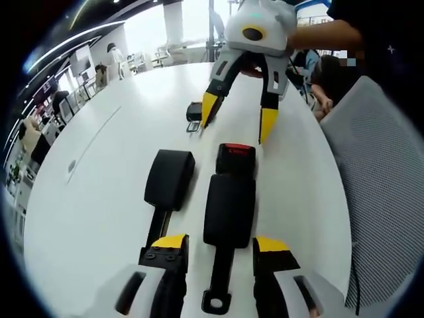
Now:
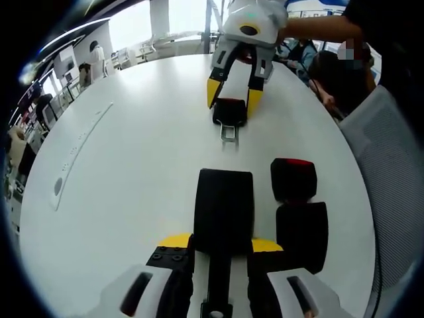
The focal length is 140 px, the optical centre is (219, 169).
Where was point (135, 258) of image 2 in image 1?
[114, 207]
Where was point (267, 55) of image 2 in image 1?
moved
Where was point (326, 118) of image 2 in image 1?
[307, 114]
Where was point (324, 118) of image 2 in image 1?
[304, 115]
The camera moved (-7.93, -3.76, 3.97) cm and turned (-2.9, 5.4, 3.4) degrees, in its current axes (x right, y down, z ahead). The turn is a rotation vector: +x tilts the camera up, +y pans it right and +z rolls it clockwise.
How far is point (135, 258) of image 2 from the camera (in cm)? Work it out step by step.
In image 1: (114, 207)
Lens distortion: too large to triangulate
Estimated depth ≈ 11.0 cm
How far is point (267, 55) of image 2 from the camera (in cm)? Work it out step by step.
In image 1: it moved, so can't triangulate
Estimated depth ≈ 15.9 cm
